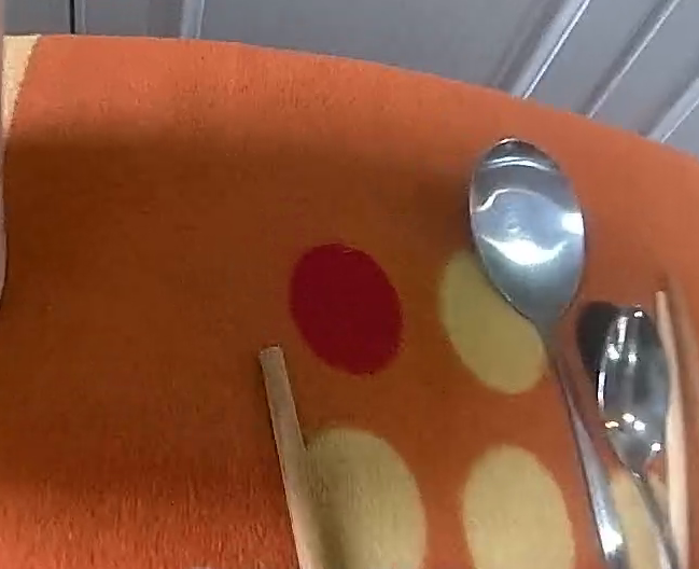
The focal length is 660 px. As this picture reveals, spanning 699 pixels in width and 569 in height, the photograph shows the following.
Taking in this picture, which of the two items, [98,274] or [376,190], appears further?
[376,190]

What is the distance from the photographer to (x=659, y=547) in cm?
15.2

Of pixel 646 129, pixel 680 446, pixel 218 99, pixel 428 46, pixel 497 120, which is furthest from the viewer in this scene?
pixel 646 129

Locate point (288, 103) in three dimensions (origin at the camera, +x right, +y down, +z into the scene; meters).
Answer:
(-0.017, -0.055, 0.197)

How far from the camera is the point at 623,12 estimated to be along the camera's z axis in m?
0.49

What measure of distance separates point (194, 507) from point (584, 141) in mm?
187

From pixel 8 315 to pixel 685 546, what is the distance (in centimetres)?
18.2

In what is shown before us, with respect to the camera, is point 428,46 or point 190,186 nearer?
point 190,186

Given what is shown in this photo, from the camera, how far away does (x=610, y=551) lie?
0.486ft

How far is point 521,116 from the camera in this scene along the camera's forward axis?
0.746 ft

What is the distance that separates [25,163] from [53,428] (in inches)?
3.01

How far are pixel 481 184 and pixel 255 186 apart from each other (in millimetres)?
60

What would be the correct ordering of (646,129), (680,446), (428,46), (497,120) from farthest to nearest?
(646,129)
(428,46)
(497,120)
(680,446)

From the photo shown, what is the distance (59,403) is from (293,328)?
0.06 metres

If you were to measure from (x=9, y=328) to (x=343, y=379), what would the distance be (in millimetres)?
78

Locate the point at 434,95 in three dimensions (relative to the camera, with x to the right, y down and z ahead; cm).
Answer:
(2.9, -6.5, 21.9)

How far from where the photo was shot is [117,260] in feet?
0.50

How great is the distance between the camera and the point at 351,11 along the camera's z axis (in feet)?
1.63

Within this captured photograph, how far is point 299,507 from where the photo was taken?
0.13 m

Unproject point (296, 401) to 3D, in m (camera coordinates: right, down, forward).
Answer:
(-0.012, 0.026, 0.146)

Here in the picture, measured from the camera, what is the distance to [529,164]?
0.600 ft

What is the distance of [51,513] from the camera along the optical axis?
118mm

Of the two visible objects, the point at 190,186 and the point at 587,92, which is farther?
the point at 587,92
